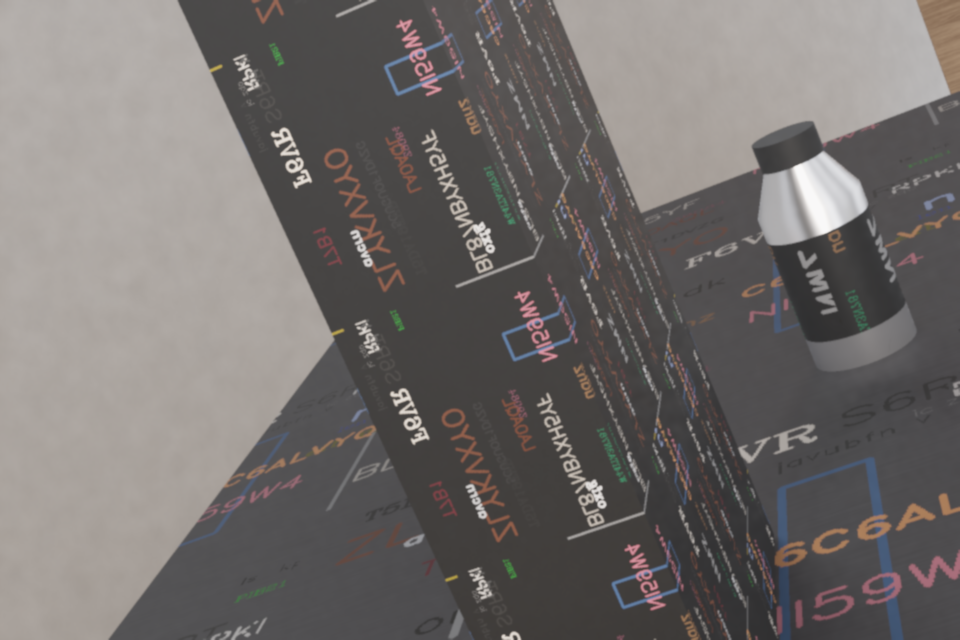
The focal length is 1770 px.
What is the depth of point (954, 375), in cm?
74.4
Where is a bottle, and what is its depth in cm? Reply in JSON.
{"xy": [829, 252], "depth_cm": 79.0}
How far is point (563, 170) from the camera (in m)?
0.519
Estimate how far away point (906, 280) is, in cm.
89.5
